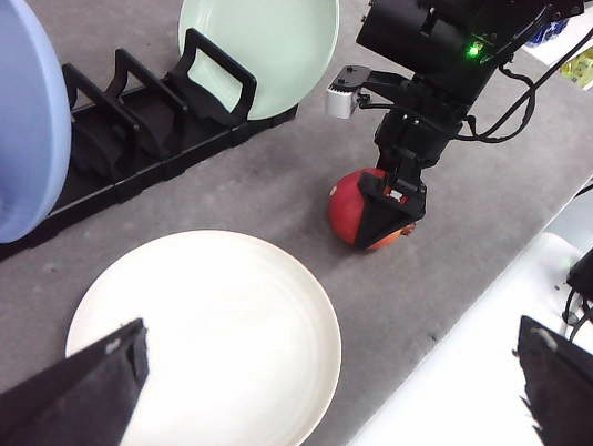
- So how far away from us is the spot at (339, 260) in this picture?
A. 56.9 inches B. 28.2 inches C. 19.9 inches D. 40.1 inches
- C.
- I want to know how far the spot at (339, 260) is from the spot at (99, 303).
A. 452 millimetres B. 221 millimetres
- B.
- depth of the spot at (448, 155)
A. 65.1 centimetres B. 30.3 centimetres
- A.
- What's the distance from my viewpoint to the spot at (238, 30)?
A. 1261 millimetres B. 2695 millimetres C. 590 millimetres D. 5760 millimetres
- C.
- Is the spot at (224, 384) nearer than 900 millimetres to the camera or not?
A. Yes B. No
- A.
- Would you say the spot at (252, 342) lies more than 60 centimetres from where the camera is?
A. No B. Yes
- A.
